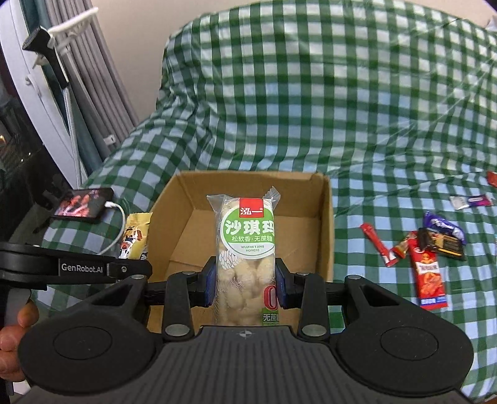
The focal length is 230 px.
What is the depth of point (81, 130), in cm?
65.7
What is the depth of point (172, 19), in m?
0.58
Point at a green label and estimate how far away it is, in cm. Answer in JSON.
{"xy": [247, 237], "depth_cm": 12.7}
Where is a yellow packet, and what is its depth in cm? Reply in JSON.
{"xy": [133, 247], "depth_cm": 19.3}
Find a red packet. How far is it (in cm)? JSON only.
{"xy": [430, 288], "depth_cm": 27.7}
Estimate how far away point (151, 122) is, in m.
0.55
